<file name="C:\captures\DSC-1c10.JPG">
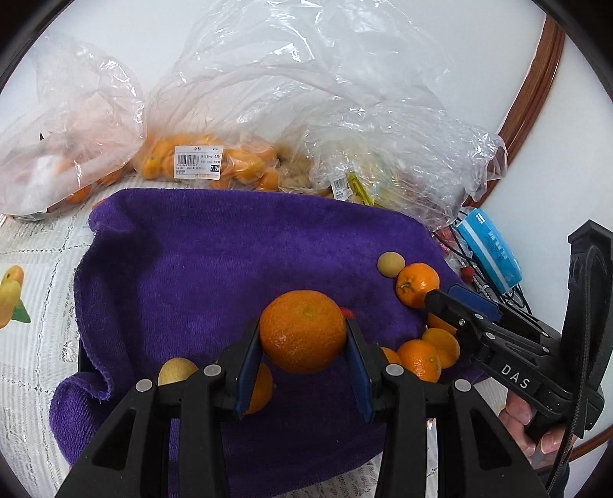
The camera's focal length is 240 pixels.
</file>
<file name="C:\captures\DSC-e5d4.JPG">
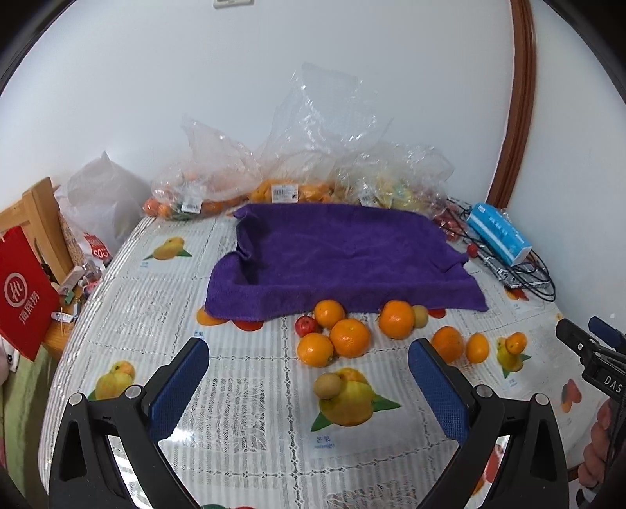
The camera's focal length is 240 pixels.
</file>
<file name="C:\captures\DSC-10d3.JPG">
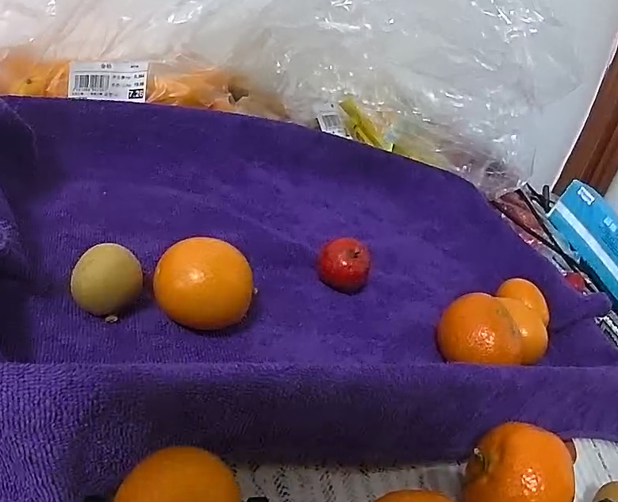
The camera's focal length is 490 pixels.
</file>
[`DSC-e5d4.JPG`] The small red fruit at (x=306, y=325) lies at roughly 0.245 m from the camera.
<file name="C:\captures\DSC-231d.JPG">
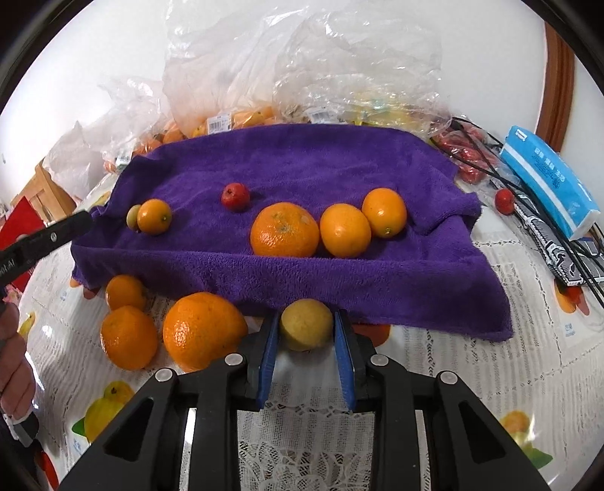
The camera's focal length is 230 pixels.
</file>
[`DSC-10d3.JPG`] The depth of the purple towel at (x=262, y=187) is 0.285 m.
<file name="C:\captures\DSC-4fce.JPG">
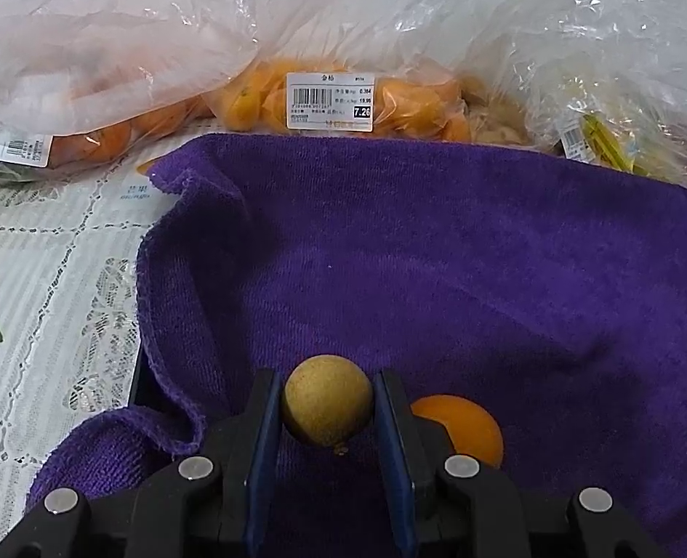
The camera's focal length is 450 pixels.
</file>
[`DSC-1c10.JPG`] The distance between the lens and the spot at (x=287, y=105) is 0.183 m.
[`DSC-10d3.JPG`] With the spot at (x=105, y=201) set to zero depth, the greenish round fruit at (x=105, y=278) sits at -0.072 m.
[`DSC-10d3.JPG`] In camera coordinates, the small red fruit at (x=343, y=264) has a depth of 0.220 m.
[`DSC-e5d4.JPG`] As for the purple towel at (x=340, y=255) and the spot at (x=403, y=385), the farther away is the purple towel at (x=340, y=255).
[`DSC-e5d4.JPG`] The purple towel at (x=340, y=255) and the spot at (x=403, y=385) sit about 0.208 m from each other.
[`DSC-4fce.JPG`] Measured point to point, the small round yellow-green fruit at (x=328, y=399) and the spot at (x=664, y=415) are 0.154 m apart.
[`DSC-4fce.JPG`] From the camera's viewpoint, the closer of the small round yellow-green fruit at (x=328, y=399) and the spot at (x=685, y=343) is the small round yellow-green fruit at (x=328, y=399).
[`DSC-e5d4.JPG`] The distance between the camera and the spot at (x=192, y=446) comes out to 0.147 m.
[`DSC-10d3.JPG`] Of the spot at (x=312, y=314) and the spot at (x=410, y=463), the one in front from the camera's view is the spot at (x=410, y=463).
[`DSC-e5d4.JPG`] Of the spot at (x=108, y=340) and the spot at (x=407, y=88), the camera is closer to the spot at (x=108, y=340).
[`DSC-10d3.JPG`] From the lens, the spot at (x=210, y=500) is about 0.094 m away.
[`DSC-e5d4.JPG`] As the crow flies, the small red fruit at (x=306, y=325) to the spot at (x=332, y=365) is 0.049 m.
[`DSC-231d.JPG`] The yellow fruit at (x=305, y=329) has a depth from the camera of 0.101 m.
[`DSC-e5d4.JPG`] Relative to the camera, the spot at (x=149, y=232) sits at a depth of 0.380 m.
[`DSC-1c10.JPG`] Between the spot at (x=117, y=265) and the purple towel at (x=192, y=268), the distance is 0.059 m.
